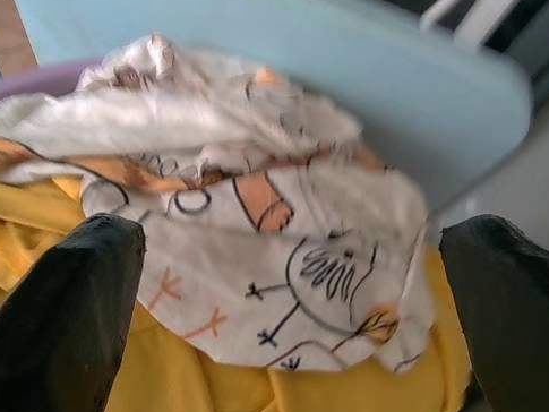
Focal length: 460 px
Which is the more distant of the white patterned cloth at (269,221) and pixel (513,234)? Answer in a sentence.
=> As for the white patterned cloth at (269,221) and pixel (513,234), the farther away is the white patterned cloth at (269,221).
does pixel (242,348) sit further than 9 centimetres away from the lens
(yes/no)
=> Yes.
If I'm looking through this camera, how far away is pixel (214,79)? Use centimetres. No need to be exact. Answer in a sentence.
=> Pixel (214,79) has a depth from the camera of 25 centimetres.
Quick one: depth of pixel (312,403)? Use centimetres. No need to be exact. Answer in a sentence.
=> In this image, the depth of pixel (312,403) is roughly 16 centimetres.
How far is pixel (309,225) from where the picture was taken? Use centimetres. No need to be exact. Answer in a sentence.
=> Pixel (309,225) has a depth from the camera of 18 centimetres.
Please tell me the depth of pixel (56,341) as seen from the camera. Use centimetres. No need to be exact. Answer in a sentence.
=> Relative to the camera, pixel (56,341) sits at a depth of 6 centimetres.
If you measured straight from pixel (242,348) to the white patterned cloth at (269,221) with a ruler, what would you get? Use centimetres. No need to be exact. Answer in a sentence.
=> Going straight from pixel (242,348) to the white patterned cloth at (269,221) covers 5 centimetres.
